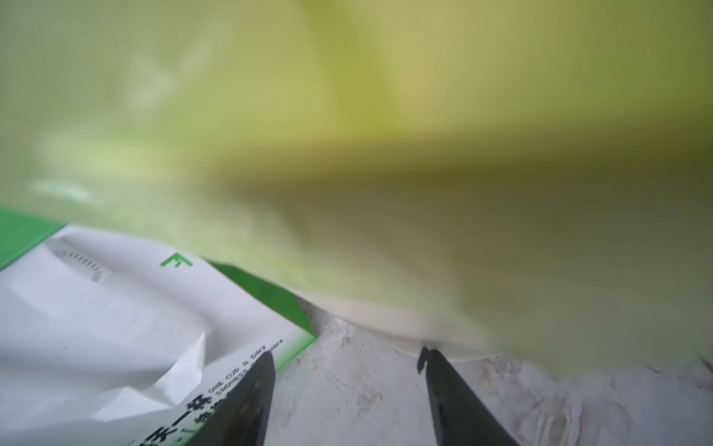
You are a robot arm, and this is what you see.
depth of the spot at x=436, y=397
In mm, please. The spot at x=436, y=397 sits about 89 millimeters away.
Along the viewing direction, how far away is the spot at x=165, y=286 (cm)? The depth is 16.3 centimeters.
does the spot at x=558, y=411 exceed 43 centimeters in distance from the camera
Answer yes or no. no
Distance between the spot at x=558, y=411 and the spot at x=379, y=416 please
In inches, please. It's about 6.2 inches.
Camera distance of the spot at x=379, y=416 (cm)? Maybe 24.9 centimeters.
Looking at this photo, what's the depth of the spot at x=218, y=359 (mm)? About 226 millimeters from the camera.
